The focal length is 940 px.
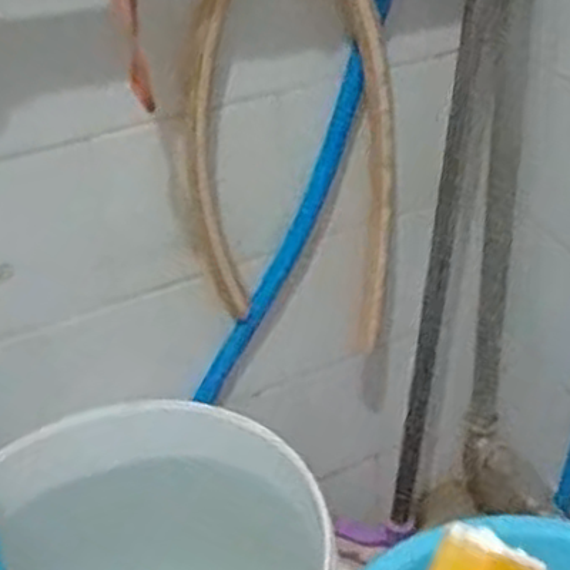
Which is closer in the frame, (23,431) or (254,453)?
(23,431)

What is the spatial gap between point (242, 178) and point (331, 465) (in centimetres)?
34.3

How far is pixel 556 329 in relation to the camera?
0.90 meters

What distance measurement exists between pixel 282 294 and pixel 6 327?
241 millimetres

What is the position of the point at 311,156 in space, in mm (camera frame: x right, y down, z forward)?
(22, -110, 797)

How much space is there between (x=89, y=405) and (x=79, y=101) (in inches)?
10.28

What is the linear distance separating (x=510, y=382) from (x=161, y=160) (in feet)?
1.43

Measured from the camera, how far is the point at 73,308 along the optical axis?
0.76 metres

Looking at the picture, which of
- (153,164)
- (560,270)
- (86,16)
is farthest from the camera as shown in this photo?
(560,270)

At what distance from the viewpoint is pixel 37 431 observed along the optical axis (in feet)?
2.55

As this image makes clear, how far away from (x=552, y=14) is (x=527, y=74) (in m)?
0.05

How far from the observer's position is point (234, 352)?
2.729ft

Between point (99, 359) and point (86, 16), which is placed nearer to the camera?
point (86, 16)

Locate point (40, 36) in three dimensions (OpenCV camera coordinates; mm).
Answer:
(-166, -170, 649)

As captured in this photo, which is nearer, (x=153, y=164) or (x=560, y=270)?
(x=153, y=164)

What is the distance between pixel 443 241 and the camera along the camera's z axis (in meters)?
0.80

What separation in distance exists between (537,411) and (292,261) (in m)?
0.32

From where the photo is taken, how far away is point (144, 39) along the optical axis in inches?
26.35

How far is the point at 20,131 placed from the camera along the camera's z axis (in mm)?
679

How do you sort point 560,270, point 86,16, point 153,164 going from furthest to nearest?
point 560,270 > point 153,164 > point 86,16

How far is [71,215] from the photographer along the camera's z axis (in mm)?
722

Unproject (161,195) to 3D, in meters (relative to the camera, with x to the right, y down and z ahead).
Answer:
(-0.096, -0.070, 0.748)

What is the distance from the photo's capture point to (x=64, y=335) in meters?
0.77
